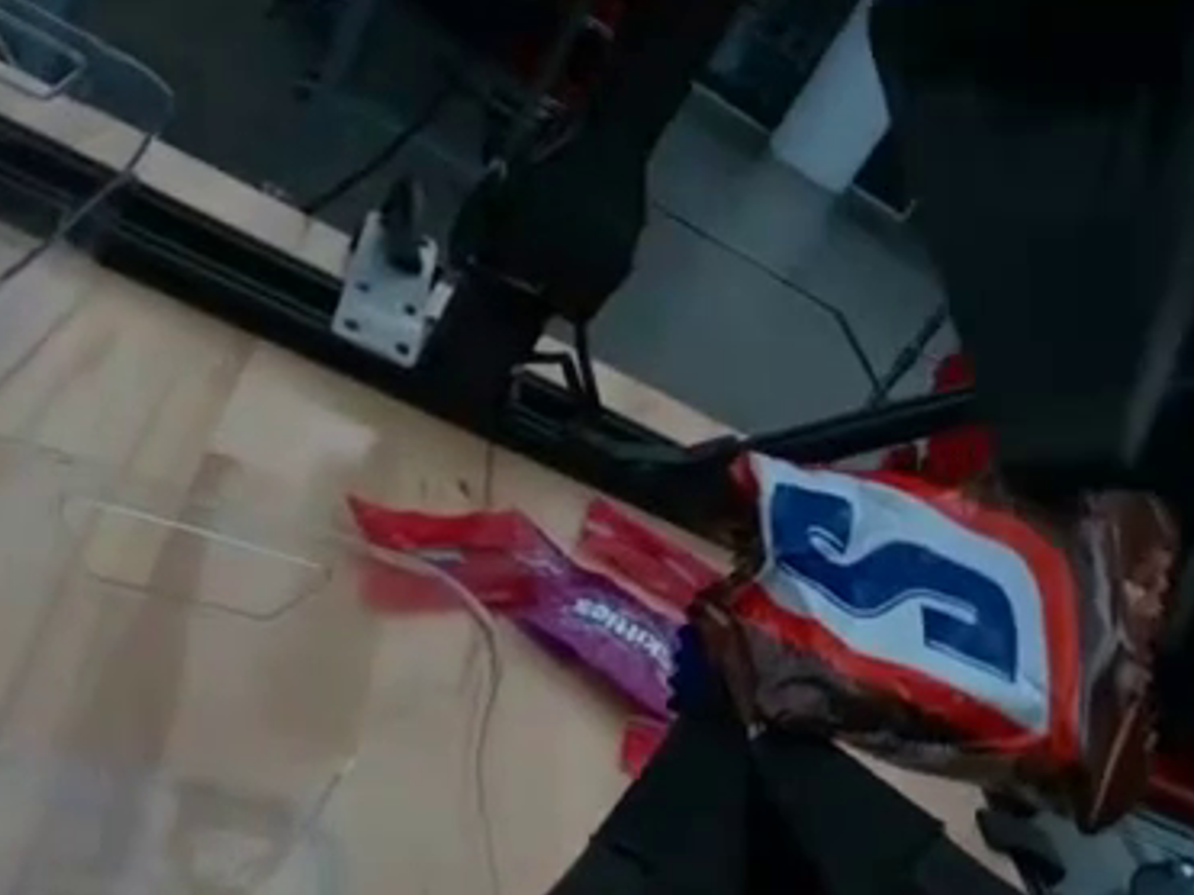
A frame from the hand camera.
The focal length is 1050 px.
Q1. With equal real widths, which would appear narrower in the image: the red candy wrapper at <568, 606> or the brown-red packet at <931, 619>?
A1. the red candy wrapper

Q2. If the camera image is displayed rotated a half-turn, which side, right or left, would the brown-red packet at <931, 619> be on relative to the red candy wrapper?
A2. left

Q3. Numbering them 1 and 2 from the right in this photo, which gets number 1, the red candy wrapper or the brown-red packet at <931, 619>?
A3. the brown-red packet

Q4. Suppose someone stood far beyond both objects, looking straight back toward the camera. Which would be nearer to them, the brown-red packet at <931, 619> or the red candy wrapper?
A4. the red candy wrapper

